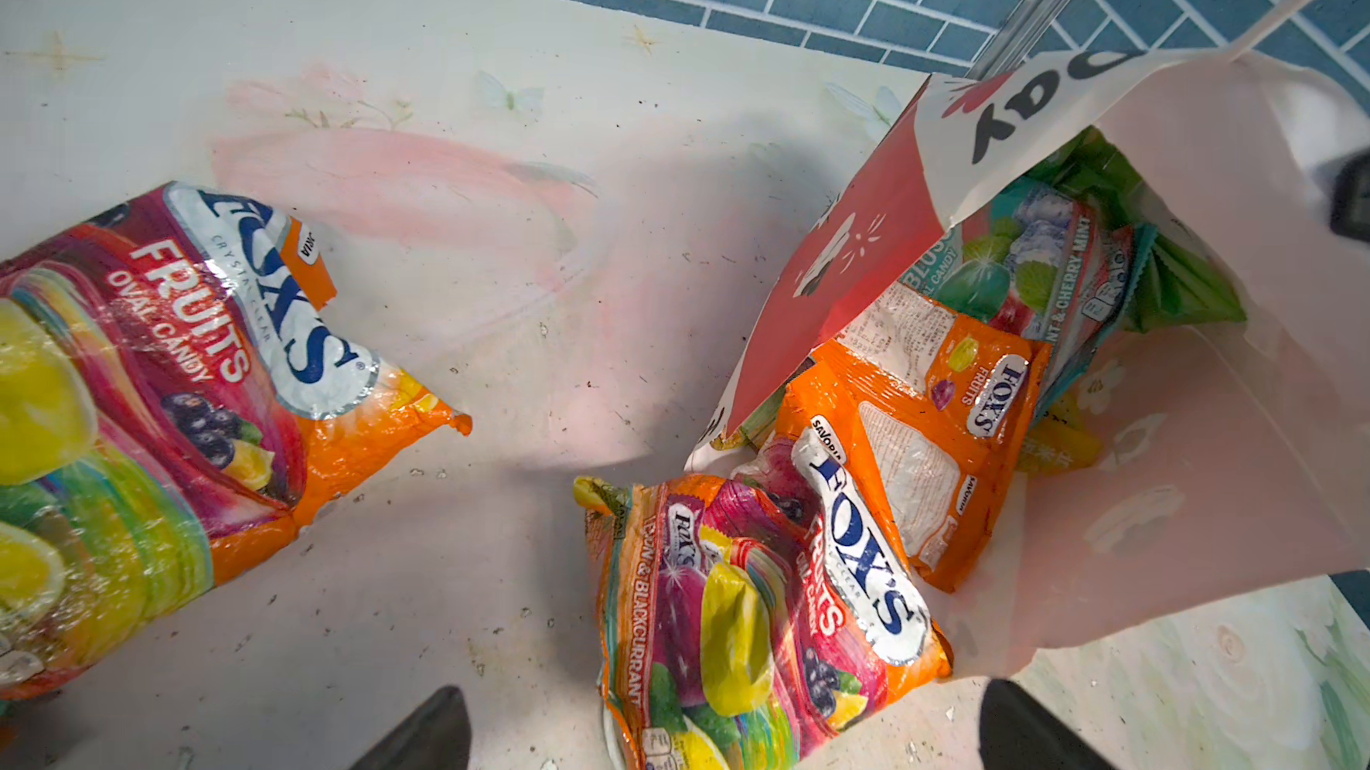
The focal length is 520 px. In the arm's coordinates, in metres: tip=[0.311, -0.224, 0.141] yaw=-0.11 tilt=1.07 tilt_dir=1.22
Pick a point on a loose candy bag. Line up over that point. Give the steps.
Loose candy bag: pixel (202, 398)
Where the gripper would land: (575, 733)
Gap right in the picture ~ -0.137 m
Gap up in the picture ~ 0.084 m
Picture right, in the arm's axes = (cos(yaw), sin(yaw)) = (cos(-0.11), sin(-0.11)) = (0.994, -0.110)
Picture up, in the arm's axes = (-sin(yaw), cos(yaw)) = (0.110, 0.994)
Move = gap right * picture right + gap up * picture up = -0.137 * (0.994, -0.110) + 0.084 * (0.110, 0.994) = (-0.127, 0.099) m
Goal = tip + move = (0.311, -0.224) + (-0.127, 0.099) = (0.184, -0.125) m
Distance to move = sqrt((-0.127)**2 + 0.099**2) = 0.161 m
Lined up before moving (within 0.02 m)? 0.161 >= 0.02, so no
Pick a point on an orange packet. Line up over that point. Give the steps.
Orange packet: pixel (924, 420)
Where the gripper would land: (575, 733)
Gap right in the picture ~ 0.148 m
Gap up in the picture ~ 0.129 m
Picture right, in the arm's axes = (cos(yaw), sin(yaw)) = (cos(-0.11), sin(-0.11)) = (0.994, -0.110)
Picture up, in the arm's axes = (-sin(yaw), cos(yaw)) = (0.110, 0.994)
Move = gap right * picture right + gap up * picture up = 0.148 * (0.994, -0.110) + 0.129 * (0.110, 0.994) = (0.161, 0.112) m
Goal = tip + move = (0.311, -0.224) + (0.161, 0.112) = (0.472, -0.112) m
Distance to move = sqrt(0.161**2 + 0.112**2) = 0.196 m
Lined up before moving (within 0.02 m)? 0.196 >= 0.02, so no
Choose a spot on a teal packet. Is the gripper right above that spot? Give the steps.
Teal packet: pixel (1037, 252)
Where the gripper would land: (575, 733)
Gap right in the picture ~ 0.173 m
Gap up in the picture ~ 0.188 m
Picture right, in the arm's axes = (cos(yaw), sin(yaw)) = (cos(-0.11), sin(-0.11)) = (0.994, -0.110)
Picture up, in the arm's axes = (-sin(yaw), cos(yaw)) = (0.110, 0.994)
Move = gap right * picture right + gap up * picture up = 0.173 * (0.994, -0.110) + 0.188 * (0.110, 0.994) = (0.193, 0.168) m
Goal = tip + move = (0.311, -0.224) + (0.193, 0.168) = (0.504, -0.056) m
Distance to move = sqrt(0.193**2 + 0.168**2) = 0.256 m
Lined up (within 0.02 m)? 0.256 >= 0.02, so no
